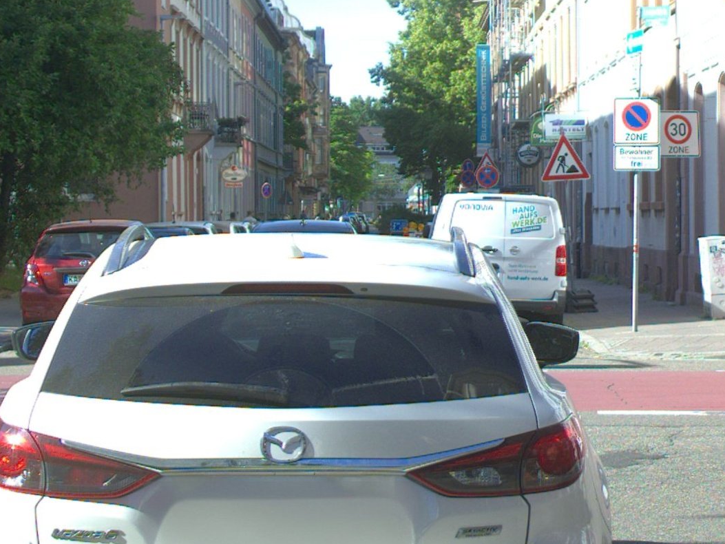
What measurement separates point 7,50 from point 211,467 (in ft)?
118

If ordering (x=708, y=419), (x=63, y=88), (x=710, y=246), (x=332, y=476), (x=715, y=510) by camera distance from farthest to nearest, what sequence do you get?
(x=63, y=88)
(x=710, y=246)
(x=708, y=419)
(x=715, y=510)
(x=332, y=476)

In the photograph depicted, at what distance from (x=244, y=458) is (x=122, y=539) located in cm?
37

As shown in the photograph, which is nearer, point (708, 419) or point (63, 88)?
point (708, 419)

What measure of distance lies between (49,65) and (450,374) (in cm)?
3554

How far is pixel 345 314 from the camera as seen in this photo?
245 inches

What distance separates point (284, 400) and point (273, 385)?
750 millimetres

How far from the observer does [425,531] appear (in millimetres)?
5842

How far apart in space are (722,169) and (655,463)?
23439mm

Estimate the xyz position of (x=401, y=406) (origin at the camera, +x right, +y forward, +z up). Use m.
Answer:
(0.10, 5.90, -0.33)

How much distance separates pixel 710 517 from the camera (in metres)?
11.7

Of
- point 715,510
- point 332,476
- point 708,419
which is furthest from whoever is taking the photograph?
point 708,419

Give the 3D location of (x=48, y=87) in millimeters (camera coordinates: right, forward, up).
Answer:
(-5360, 40567, 3124)

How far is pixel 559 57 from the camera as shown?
7511 centimetres

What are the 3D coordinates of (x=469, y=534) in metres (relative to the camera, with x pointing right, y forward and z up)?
(0.27, 5.88, -0.65)

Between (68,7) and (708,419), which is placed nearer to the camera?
(708,419)

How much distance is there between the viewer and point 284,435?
19.3 ft

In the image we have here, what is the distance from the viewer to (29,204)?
1980 inches

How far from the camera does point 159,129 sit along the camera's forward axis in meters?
43.1

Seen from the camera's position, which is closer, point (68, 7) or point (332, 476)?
point (332, 476)

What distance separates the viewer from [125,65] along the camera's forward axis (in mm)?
41126

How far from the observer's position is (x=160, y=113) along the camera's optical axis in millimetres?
42698

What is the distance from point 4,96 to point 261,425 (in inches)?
1400
